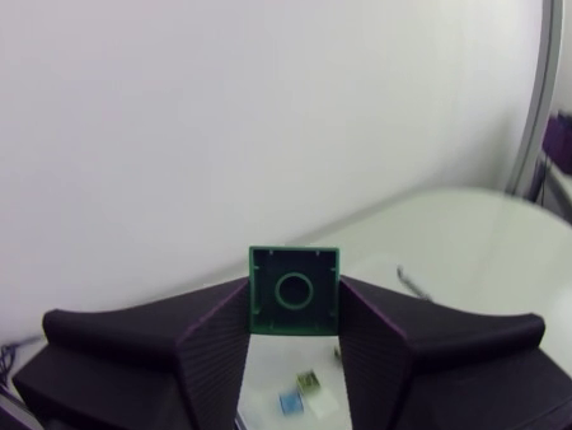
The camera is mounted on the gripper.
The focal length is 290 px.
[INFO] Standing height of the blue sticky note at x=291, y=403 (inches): 0.7
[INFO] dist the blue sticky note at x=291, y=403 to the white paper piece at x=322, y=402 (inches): 1.9
